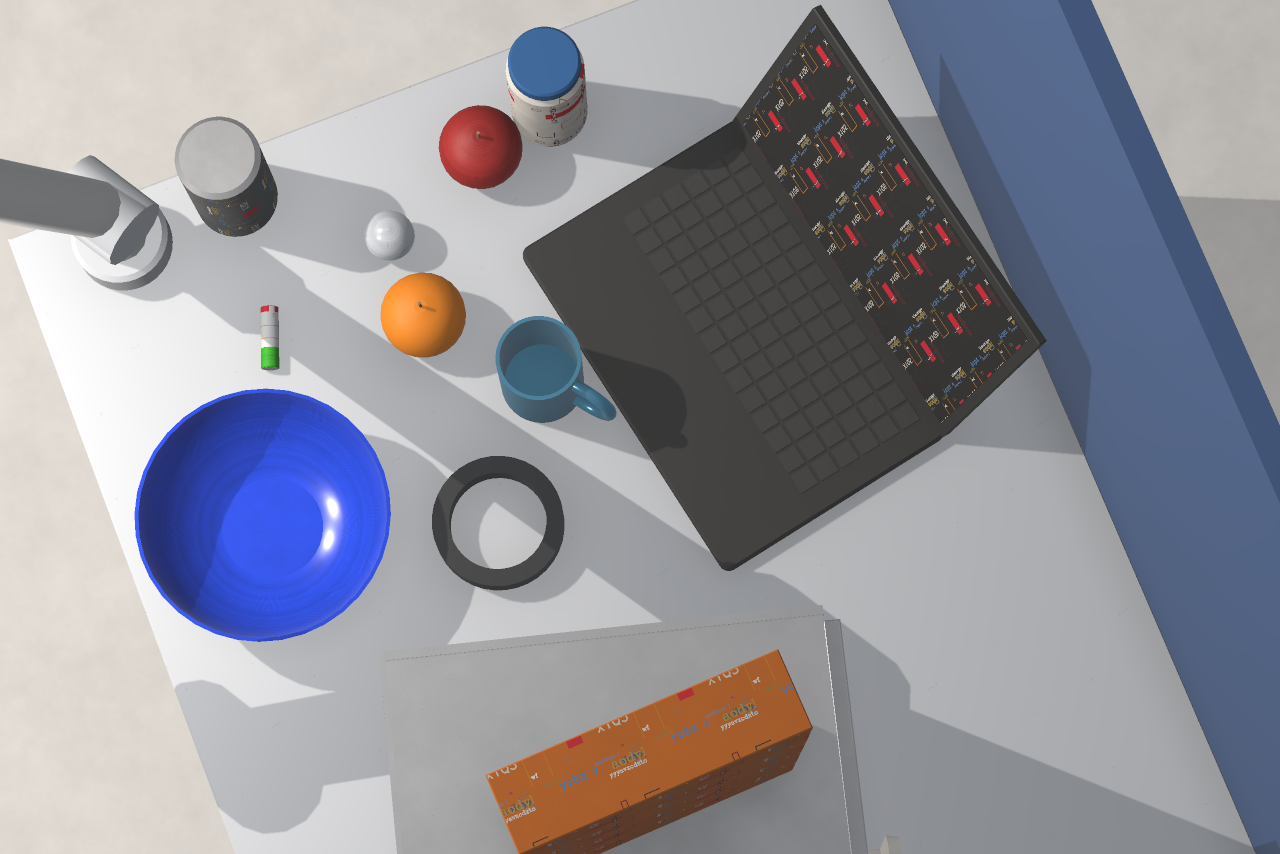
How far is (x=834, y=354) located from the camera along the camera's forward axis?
2.53 m

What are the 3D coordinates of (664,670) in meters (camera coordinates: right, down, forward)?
(0.016, 0.163, 2.148)

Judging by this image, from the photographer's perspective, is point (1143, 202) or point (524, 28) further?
point (524, 28)

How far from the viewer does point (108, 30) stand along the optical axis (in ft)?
11.50

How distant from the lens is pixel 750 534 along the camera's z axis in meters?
2.50

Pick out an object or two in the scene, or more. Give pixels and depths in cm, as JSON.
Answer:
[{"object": "can", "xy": [226, 176], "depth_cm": 244.5}]

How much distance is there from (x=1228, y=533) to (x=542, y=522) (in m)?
0.59

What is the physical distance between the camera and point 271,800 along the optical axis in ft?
8.12

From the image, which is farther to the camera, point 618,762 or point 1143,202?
point 1143,202

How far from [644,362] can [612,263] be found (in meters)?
0.08

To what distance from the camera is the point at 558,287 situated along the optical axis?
2540 millimetres

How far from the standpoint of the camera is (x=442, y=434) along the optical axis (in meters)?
2.53

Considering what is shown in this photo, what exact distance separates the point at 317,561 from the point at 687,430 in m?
0.31

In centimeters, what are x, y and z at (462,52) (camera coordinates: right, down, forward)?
(-19.4, -40.9, 349.9)

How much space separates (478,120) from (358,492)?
1.008 feet

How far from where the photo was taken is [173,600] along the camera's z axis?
8.008 ft

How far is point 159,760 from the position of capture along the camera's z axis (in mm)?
3353
